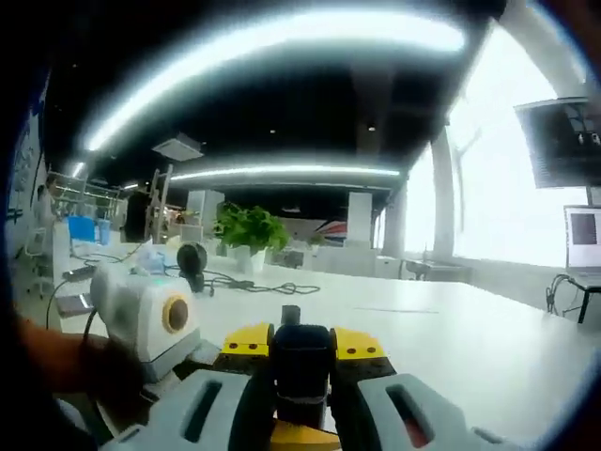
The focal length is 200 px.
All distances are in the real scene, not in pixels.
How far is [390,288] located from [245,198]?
5.567 meters

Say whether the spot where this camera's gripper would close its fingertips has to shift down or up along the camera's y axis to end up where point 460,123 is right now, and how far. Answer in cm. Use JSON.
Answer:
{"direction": "up", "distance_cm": 128.2}

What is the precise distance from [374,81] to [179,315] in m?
2.533

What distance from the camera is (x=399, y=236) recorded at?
414.0cm

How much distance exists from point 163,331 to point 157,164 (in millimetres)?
5328

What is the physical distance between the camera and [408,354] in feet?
0.871

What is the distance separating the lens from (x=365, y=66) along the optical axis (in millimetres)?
1495

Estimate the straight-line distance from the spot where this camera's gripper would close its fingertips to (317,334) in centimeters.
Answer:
3.8

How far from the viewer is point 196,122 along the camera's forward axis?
8.436 feet

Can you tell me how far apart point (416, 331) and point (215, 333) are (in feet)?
1.378

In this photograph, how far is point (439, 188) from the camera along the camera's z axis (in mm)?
2306

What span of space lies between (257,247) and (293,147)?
3133 millimetres

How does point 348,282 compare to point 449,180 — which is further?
point 449,180

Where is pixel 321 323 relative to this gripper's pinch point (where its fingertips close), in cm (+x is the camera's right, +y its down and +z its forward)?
(1.5, 15.2, 28.5)

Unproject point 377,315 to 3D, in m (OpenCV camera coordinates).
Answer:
(0.183, 0.229, 0.486)

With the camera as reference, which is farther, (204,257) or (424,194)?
(424,194)

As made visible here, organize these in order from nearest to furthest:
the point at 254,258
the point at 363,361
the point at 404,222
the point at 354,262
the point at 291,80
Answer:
the point at 363,361 < the point at 254,258 < the point at 354,262 < the point at 291,80 < the point at 404,222

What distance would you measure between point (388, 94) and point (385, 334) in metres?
2.582

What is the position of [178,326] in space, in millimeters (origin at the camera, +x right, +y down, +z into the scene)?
(-91, 66, 104)

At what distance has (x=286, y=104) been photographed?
234.4 centimetres

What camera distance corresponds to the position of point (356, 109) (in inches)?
91.56

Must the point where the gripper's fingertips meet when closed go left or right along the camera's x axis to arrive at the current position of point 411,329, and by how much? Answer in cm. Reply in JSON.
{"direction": "right", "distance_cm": 22.5}

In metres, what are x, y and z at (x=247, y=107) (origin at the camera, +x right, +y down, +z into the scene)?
(-0.906, -1.796, 2.368)

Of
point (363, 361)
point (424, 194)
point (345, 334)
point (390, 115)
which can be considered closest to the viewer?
point (363, 361)

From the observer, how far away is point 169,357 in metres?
0.089

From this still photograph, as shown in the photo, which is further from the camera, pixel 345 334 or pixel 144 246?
pixel 144 246

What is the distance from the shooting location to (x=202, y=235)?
3221mm
